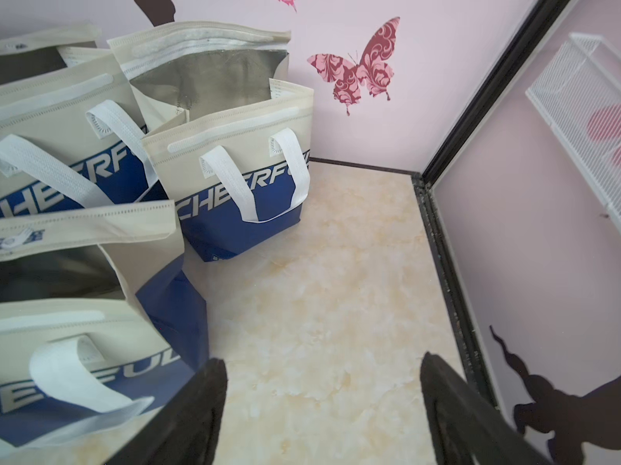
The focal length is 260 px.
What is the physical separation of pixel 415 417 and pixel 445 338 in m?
0.136

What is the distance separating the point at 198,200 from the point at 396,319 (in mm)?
372

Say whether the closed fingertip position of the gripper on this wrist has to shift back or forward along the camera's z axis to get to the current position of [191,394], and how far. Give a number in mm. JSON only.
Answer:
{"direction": "back", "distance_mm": 18}

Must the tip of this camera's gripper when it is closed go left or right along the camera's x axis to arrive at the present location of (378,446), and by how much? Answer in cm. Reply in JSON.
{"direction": "right", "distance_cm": 9.1}

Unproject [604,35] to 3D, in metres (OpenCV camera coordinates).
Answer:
(0.400, -0.249, 0.325)

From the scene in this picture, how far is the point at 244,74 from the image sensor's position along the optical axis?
0.322m

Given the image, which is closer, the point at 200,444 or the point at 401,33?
the point at 200,444

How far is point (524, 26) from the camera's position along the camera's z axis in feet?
1.373

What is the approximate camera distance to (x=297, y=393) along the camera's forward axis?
1.280ft

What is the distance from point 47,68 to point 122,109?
0.068 m

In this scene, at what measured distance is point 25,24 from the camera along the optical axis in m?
0.470

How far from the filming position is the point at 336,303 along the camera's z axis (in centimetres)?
46.7

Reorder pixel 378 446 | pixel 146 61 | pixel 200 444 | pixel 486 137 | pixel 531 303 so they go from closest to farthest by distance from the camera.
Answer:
pixel 200 444
pixel 146 61
pixel 378 446
pixel 531 303
pixel 486 137

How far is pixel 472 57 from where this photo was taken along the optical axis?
1.563 ft

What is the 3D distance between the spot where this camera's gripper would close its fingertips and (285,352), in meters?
0.346

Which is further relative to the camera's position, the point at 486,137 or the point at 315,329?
the point at 486,137

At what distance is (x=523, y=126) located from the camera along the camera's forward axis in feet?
1.457

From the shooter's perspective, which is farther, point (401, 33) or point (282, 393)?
point (401, 33)

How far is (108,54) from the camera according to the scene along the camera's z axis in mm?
286

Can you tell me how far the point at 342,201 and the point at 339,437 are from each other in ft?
1.318

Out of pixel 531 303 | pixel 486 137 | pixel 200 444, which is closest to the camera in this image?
pixel 200 444

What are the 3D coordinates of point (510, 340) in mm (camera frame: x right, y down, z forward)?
(356, 178, 452)

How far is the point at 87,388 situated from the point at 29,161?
0.673 ft

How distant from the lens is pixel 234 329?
42.3 cm

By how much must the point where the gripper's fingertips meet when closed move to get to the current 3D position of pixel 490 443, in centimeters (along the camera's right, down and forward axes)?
(3.6, -0.2, -3.7)

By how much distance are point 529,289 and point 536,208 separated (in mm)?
126

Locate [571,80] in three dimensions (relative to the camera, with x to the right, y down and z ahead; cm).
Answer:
(37.4, -20.3, 34.8)
